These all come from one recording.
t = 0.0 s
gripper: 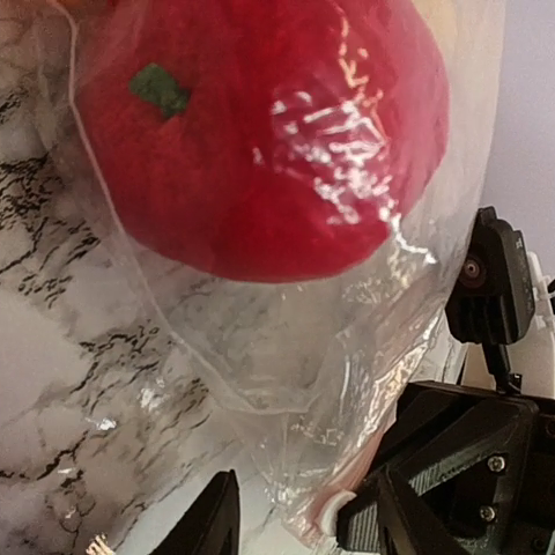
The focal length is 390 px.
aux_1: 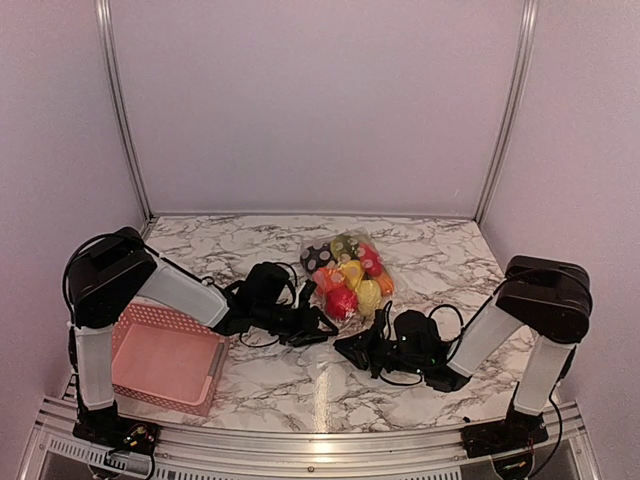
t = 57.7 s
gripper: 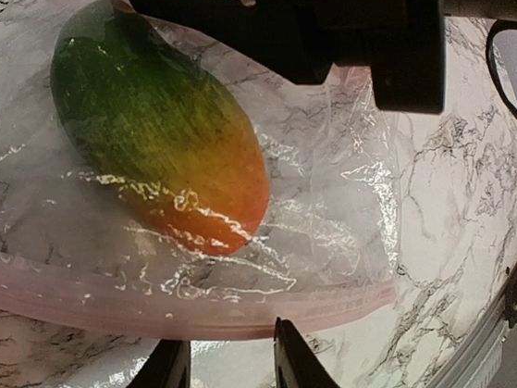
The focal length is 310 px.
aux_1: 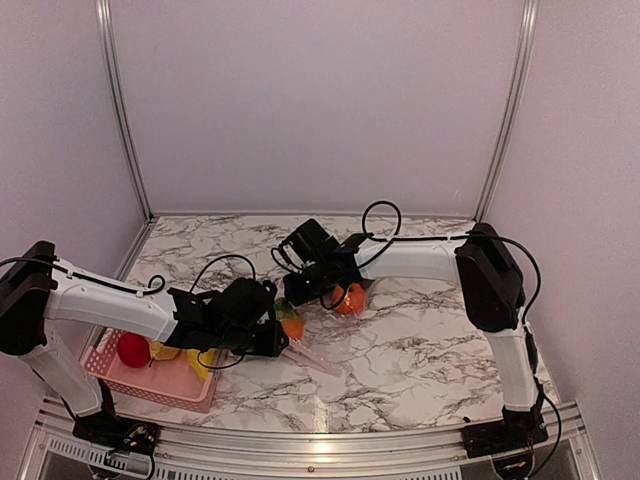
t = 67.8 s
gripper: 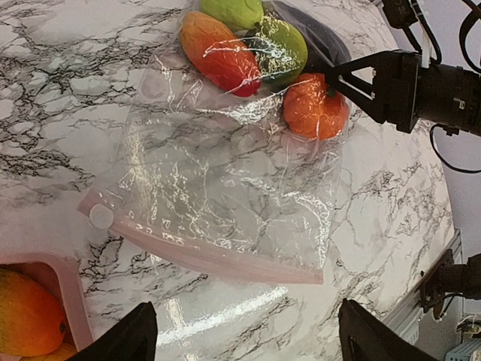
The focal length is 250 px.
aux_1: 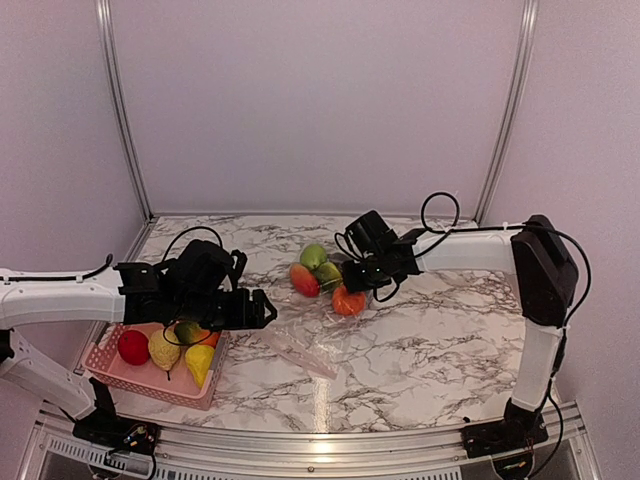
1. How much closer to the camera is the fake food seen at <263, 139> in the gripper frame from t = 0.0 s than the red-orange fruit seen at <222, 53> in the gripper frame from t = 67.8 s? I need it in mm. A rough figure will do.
163mm
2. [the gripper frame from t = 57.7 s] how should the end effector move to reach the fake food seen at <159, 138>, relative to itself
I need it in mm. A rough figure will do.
left: 24mm, then up: 55mm, then forward: 34mm
